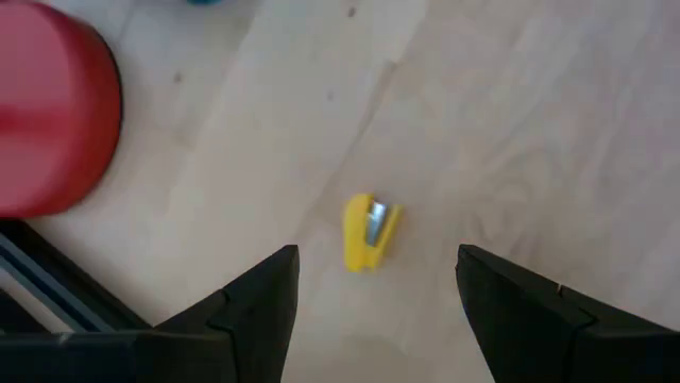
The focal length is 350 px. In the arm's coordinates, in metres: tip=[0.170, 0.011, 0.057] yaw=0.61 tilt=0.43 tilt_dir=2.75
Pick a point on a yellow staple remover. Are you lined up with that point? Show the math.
Yellow staple remover: at (370, 231)
Where the gripper would land: (393, 235)
Gap right in the picture ~ -0.011 m
Gap up in the picture ~ 0.002 m
Picture right, in the arm's axes = (cos(yaw), sin(yaw)) = (cos(0.61), sin(0.61)) = (0.820, 0.573)
Picture up, in the arm's axes = (-sin(yaw), cos(yaw)) = (-0.573, 0.820)
Move = gap right * picture right + gap up * picture up = -0.011 * (0.820, 0.573) + 0.002 * (-0.573, 0.820) = (-0.010, -0.005) m
Goal = tip + move = (0.170, 0.011) + (-0.010, -0.005) = (0.160, 0.006) m
Length of the move = sqrt((-0.010)**2 + (-0.005)**2) = 0.011 m
Lined up (within 0.02 m)? 0.011 < 0.02, so yes
